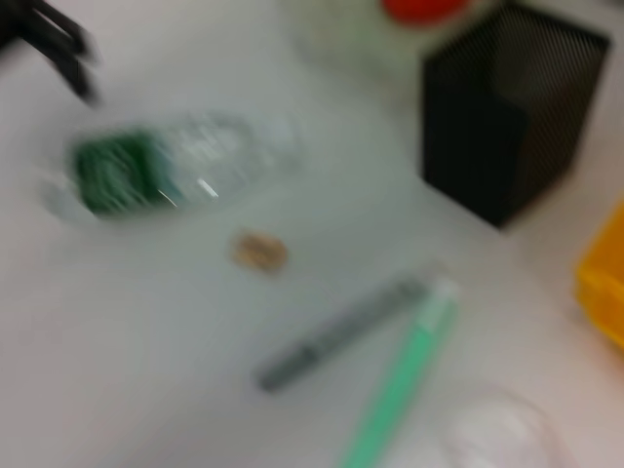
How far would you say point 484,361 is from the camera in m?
0.340

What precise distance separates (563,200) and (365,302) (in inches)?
5.84

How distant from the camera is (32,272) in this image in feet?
1.372

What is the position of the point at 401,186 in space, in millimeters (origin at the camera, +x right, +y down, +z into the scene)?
(58, -34, 415)

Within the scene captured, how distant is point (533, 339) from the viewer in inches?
13.53

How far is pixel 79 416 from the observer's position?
14.03 inches

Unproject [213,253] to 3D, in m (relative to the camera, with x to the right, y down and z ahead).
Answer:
(-0.072, 0.013, 0.405)

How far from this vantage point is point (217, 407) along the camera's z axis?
0.347m

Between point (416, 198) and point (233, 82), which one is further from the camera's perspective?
point (233, 82)

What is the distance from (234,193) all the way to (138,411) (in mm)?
162

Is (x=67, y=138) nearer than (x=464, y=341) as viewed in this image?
No

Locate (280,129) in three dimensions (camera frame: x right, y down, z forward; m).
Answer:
(-0.030, -0.082, 0.456)

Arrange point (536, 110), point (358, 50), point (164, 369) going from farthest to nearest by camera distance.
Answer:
point (358, 50) > point (164, 369) > point (536, 110)

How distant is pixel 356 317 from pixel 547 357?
0.111 meters

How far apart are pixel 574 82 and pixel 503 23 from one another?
0.206 ft

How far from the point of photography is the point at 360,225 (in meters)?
0.401

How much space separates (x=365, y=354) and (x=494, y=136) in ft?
0.479

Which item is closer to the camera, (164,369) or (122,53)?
(164,369)

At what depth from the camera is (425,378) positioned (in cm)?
33.9

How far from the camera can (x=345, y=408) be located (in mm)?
336

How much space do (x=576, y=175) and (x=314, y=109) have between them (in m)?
0.196

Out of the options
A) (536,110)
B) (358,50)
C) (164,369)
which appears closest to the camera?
(536,110)

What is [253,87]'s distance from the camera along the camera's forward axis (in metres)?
0.488
